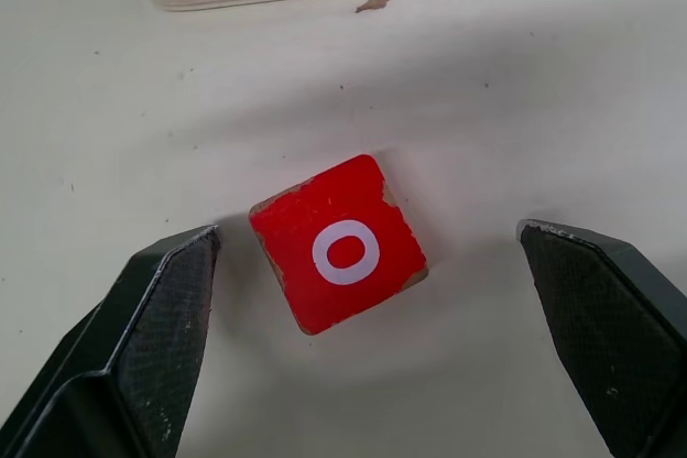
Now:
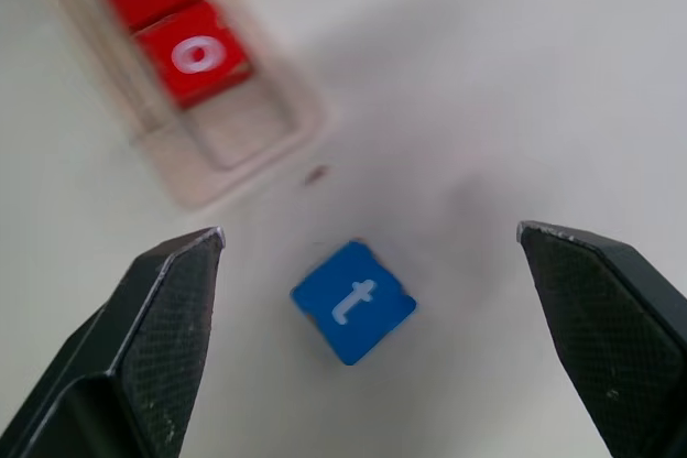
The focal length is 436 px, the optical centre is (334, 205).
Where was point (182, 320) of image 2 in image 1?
on the gripper
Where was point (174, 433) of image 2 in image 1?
on the gripper
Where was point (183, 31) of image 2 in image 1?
out of view
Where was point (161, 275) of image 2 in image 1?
on the gripper
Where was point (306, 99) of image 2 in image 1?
out of view
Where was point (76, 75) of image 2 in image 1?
out of view
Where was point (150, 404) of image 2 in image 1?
on the gripper
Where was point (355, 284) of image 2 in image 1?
moved
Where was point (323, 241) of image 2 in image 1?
[336, 103]
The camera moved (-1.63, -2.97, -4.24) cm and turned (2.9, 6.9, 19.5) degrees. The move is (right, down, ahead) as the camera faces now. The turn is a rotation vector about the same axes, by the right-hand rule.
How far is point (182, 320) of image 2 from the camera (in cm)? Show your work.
Same point in image 1: it moves with the camera, so can't triangulate
Depth: about 7.5 cm
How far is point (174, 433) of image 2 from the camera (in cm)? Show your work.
Same point in image 1: it moves with the camera, so can't triangulate
Depth: about 7.0 cm
